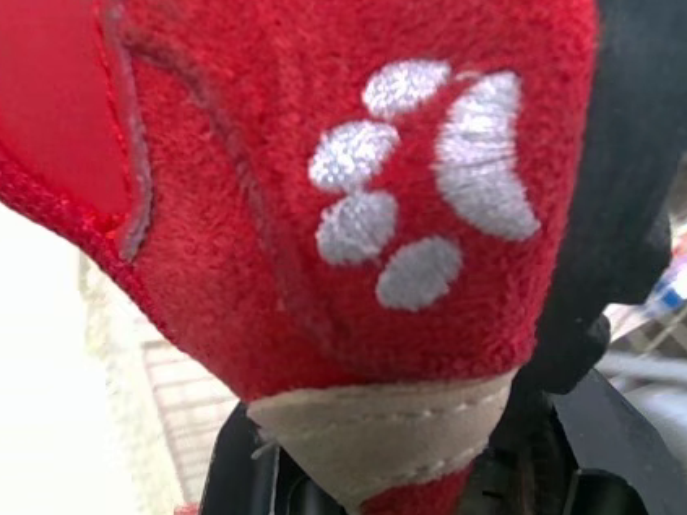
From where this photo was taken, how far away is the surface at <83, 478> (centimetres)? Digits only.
26.0
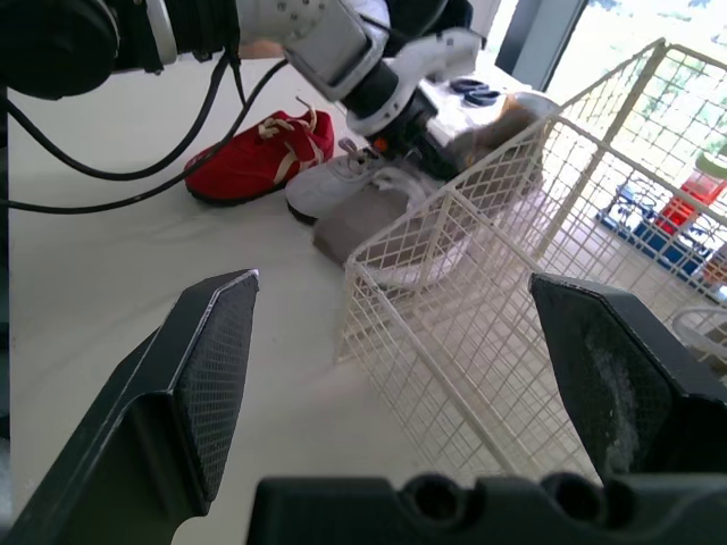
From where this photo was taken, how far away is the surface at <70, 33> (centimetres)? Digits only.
21.9
